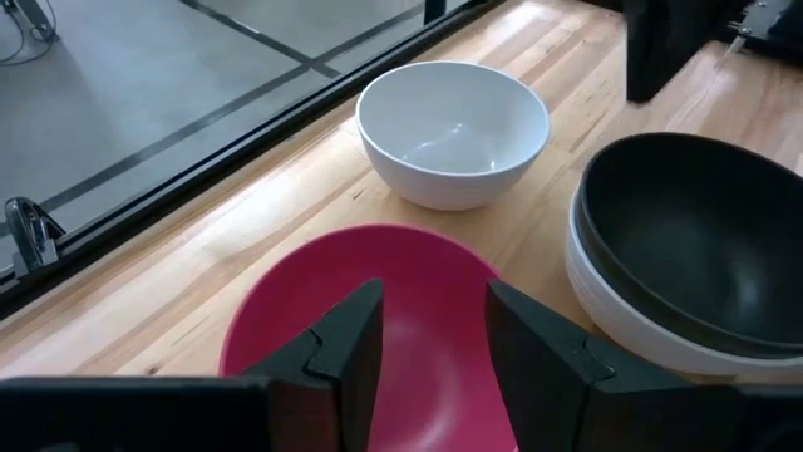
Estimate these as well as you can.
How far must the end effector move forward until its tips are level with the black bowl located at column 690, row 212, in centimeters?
17.3 cm
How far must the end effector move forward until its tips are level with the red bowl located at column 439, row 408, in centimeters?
9.3 cm
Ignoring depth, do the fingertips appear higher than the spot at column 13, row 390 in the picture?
Yes
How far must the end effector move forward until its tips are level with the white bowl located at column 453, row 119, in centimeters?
30.4 cm
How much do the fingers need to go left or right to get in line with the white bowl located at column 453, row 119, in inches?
1.4 in to the right
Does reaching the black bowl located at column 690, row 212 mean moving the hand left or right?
Right
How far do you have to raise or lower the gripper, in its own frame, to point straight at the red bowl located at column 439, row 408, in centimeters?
12.6 cm down
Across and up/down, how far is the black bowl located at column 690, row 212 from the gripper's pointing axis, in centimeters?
19.0 cm to the right and 2.9 cm down
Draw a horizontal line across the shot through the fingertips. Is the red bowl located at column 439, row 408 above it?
No
